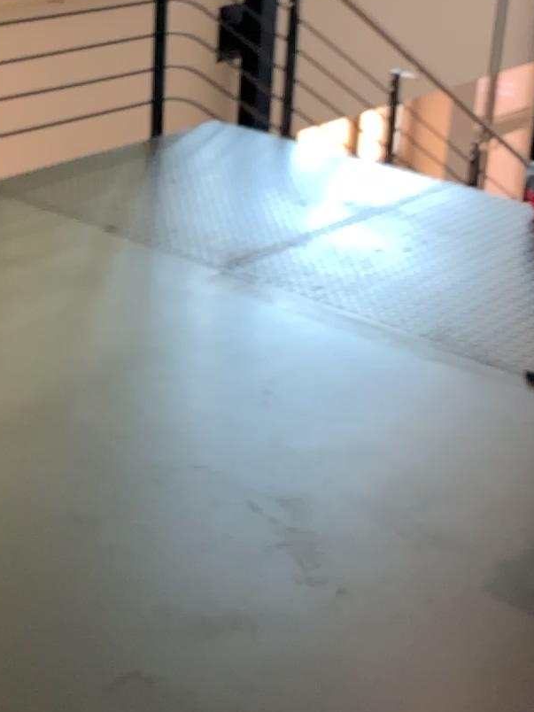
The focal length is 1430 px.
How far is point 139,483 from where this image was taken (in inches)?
121

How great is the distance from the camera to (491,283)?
14.1ft

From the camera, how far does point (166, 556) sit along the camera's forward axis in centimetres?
282

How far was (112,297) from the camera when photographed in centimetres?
400

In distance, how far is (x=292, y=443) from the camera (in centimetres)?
329

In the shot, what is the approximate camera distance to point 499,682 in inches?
99.7

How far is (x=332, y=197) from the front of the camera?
192 inches

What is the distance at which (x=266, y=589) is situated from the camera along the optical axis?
2.74 m

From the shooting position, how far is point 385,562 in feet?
9.37
